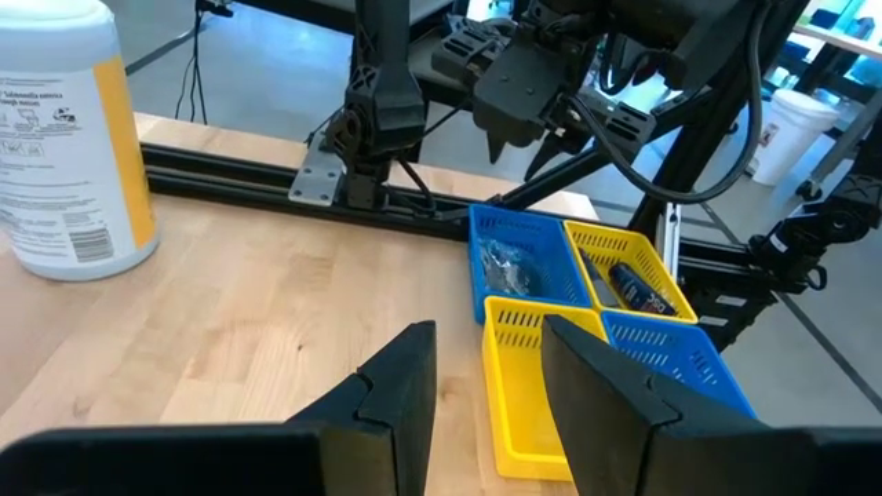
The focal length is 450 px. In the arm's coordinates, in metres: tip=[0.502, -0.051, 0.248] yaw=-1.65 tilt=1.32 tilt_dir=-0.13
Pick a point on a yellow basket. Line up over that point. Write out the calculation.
Yellow basket: at (528, 412)
Going straight down, the gripper lands: below the picture
Offset right in the picture ≈ 0.115 m
Offset up in the picture ≈ 0.159 m
Picture right, in the arm's axes = (cos(yaw), sin(yaw)) = (cos(-1.65), sin(-1.65)) = (-0.079, -0.997)
Picture up, in the arm's axes = (-sin(yaw), cos(yaw)) = (0.997, -0.079)
Move = offset right * picture right + offset up * picture up = 0.115 * (-0.079, -0.997) + 0.159 * (0.997, -0.079) = (0.149, -0.127) m
Target = tip + move = (0.502, -0.051) + (0.149, -0.127) = (0.651, -0.178) m
Distance to move = sqrt(0.149^2 + (-0.127)^2) = 0.196 m
Lined up before the move (within 0.02 m)? 0.196 >= 0.02, so no
